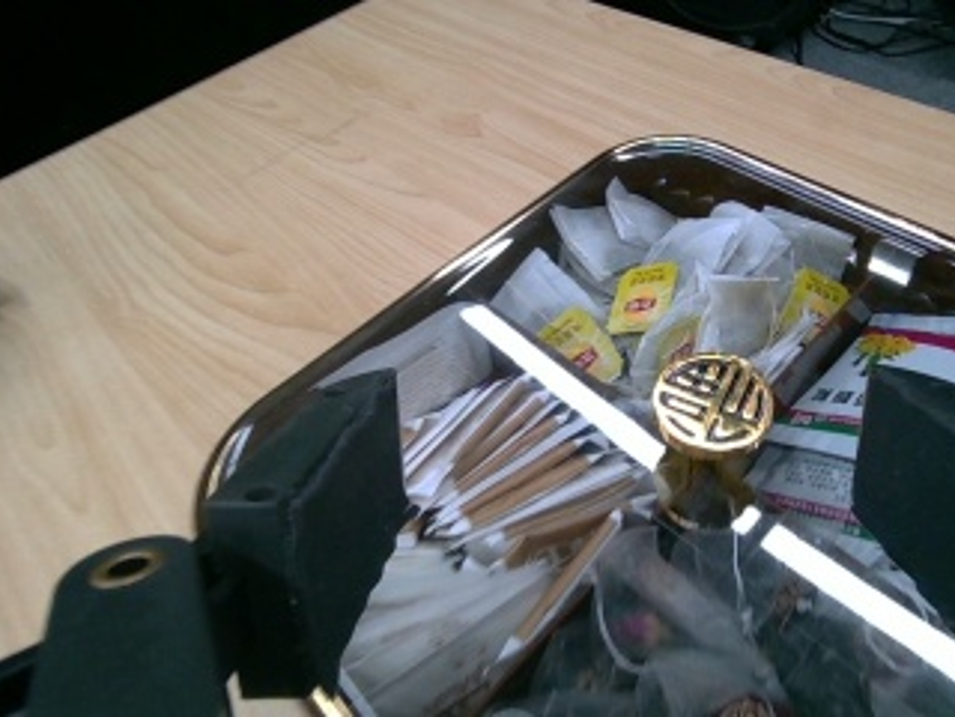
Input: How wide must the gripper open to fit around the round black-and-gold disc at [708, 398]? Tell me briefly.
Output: Probably around 3 cm.
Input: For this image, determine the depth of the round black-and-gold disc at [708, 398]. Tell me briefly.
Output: 18 cm, roughly.
